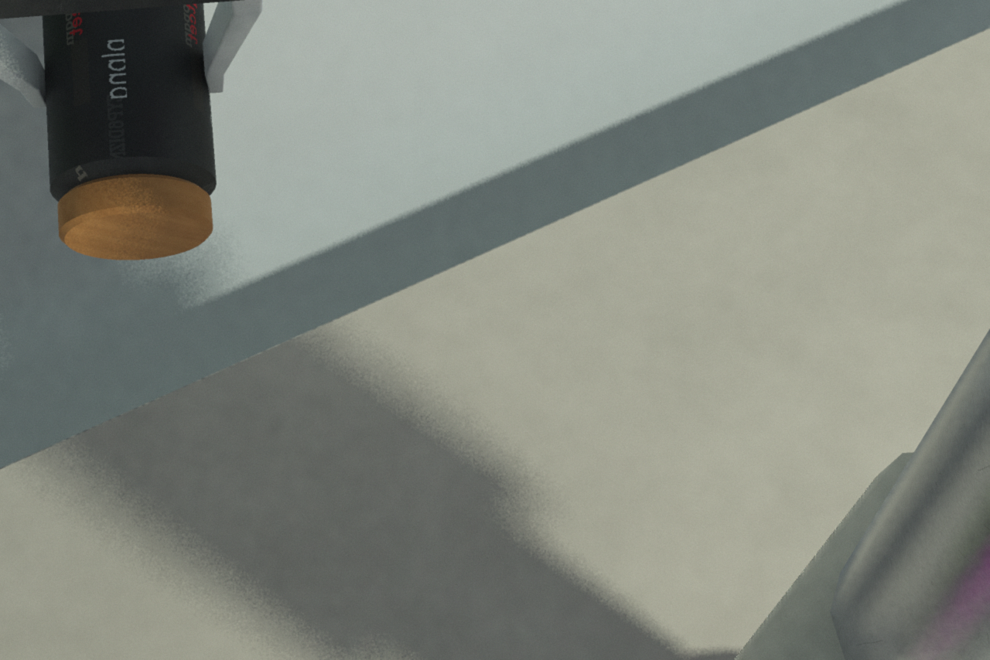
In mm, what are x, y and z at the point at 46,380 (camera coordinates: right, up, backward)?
(-245, -28, -932)

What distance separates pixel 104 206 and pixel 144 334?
33.6 cm

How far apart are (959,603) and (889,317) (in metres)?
0.46

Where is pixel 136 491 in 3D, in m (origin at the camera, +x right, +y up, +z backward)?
(-0.173, -0.078, -0.823)

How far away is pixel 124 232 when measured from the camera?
63.7cm

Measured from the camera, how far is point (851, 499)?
2.708 feet

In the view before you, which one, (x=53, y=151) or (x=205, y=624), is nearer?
(x=53, y=151)

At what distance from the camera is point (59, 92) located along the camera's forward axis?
635mm

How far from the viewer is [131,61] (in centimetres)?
63.1

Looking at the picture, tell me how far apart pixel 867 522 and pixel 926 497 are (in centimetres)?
12.2

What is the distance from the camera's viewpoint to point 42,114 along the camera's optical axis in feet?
2.56

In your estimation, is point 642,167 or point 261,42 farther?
point 642,167

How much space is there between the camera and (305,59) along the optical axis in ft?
2.77

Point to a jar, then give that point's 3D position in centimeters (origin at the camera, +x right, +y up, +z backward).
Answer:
(130, 130), at (-13.3, 7.3, -62.3)

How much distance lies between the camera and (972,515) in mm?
419

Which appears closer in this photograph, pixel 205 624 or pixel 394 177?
pixel 205 624

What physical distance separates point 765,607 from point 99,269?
0.38 m

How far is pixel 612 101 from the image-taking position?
1008 millimetres
